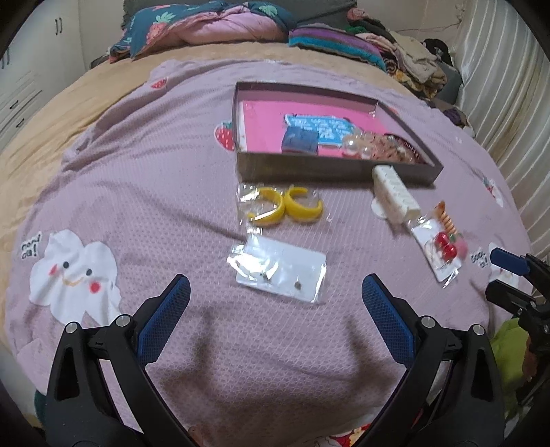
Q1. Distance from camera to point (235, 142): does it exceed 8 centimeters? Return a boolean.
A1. true

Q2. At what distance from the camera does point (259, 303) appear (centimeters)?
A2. 14.7 centimeters.

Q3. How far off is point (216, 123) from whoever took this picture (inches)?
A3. Depth: 10.8 inches.

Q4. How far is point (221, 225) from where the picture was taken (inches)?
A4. Approximately 7.1 inches.

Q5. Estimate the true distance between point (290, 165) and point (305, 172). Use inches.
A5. Roughly 0.8 inches.

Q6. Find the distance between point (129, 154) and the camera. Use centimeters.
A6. Around 22.9 centimeters.

